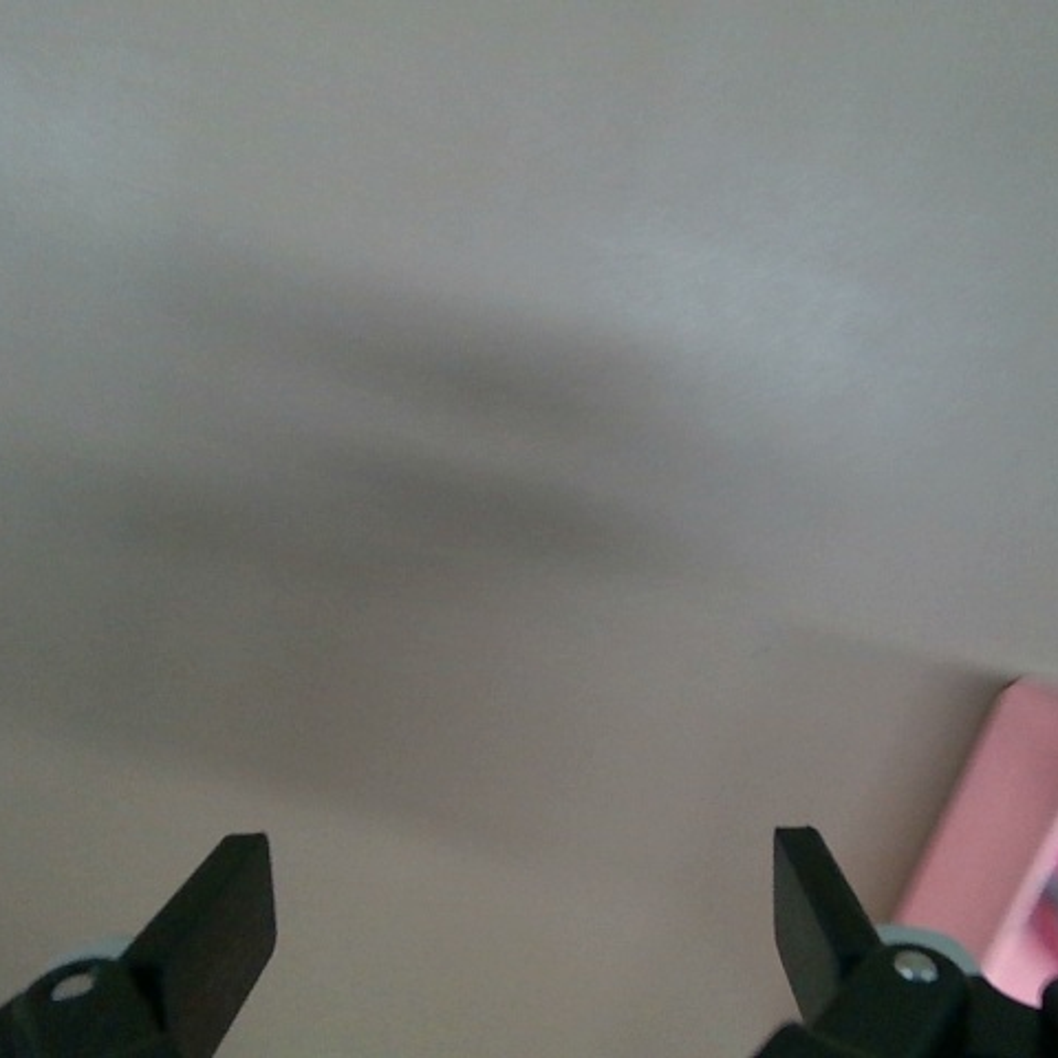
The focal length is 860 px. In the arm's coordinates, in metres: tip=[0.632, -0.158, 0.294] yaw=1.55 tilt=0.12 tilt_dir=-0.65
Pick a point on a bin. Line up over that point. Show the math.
Bin: pixel (968, 882)
Where the gripper would land: (598, 524)
Gap right in the picture ≈ 0.192 m
Gap up in the picture ≈ -0.177 m
Picture right, in the arm's axes = (cos(yaw), sin(yaw)) = (cos(1.55), sin(1.55)) = (0.021, 1.000)
Picture up, in the arm's axes = (-sin(yaw), cos(yaw)) = (-1.000, 0.021)
Move = gap right × picture right + gap up × picture up = 0.192 × (0.021, 1.000) + (-0.177) × (-1.000, 0.021) = (0.181, 0.188) m
New position = tip + move = (0.632, -0.158) + (0.181, 0.188) = (0.813, 0.030) m
Length of the move = √(0.181² + 0.188²) = 0.261 m
Lined up already (within 0.02 m)? 0.261 ≥ 0.02, so no
